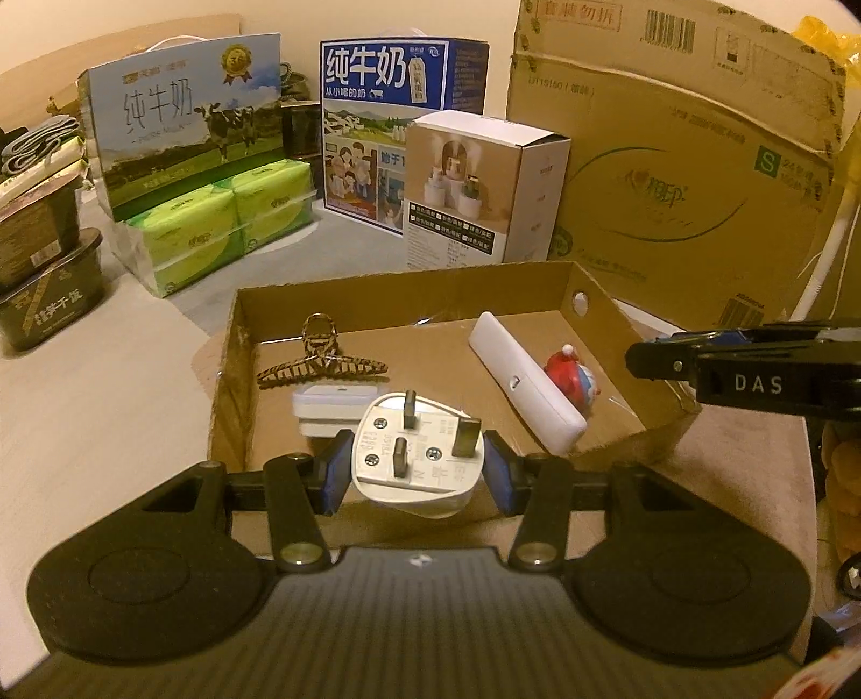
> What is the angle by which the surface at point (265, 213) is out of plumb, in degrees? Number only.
1
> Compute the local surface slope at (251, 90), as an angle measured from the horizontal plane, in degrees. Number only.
90
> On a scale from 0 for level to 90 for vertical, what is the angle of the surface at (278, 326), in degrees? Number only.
89
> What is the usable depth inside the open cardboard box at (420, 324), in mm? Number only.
61
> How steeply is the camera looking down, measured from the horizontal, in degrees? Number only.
42
